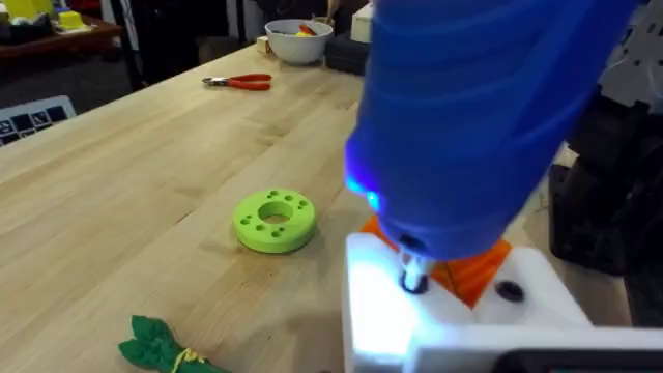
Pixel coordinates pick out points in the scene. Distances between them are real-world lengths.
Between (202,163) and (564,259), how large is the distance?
17.79 inches

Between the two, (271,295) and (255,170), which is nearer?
(271,295)

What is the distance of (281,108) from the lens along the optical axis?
2.200ft

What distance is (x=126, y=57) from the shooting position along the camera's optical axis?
2601 millimetres

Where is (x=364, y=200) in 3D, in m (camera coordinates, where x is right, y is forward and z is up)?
(0.045, 0.470, -0.012)

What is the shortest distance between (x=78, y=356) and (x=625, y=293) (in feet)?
1.606

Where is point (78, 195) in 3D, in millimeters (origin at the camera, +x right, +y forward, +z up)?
(-296, 447, -6)

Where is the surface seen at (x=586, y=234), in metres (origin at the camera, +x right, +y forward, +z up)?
(0.281, 0.410, -0.048)

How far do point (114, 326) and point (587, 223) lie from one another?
49.0cm

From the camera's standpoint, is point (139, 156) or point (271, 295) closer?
point (271, 295)

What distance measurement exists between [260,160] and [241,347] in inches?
11.17

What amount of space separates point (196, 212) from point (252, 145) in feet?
0.533

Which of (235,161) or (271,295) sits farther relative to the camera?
(235,161)

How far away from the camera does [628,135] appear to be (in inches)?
13.44

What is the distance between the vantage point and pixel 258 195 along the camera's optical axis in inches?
16.93

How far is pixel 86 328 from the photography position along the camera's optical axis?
310 mm

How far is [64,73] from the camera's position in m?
3.123

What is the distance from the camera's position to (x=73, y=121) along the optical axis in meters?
0.592

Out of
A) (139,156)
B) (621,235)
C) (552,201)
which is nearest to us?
(621,235)

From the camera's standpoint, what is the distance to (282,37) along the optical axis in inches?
31.60

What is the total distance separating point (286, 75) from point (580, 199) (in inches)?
23.32

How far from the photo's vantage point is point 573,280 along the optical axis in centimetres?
38.0

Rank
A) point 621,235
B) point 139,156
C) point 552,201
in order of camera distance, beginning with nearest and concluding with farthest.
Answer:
point 621,235 < point 552,201 < point 139,156
